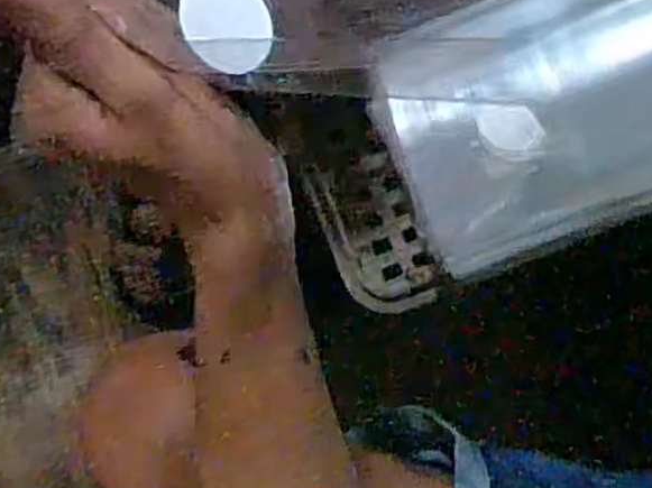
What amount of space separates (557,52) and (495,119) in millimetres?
59

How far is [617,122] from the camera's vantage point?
1.545ft

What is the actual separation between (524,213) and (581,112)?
7.5cm

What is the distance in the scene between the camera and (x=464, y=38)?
50.6 centimetres

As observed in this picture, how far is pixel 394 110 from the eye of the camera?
0.511 m

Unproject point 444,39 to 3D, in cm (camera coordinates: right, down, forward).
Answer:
(7.9, -13.8, 51.0)

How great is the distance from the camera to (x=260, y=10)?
0.286 m

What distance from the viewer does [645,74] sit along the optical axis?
45.6cm

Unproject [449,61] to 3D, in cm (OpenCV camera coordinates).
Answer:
(8.2, -12.2, 50.6)

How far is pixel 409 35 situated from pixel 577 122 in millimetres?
129

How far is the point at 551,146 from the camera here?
1.586 ft

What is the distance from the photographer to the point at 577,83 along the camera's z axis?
1.542 ft

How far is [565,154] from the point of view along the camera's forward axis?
484 millimetres

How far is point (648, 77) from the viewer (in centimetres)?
45.6

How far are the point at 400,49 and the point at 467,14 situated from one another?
52 mm

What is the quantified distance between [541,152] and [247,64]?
26.0cm

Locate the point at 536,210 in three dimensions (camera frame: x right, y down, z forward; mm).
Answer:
(137, -22, 495)

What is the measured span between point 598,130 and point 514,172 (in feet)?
0.196
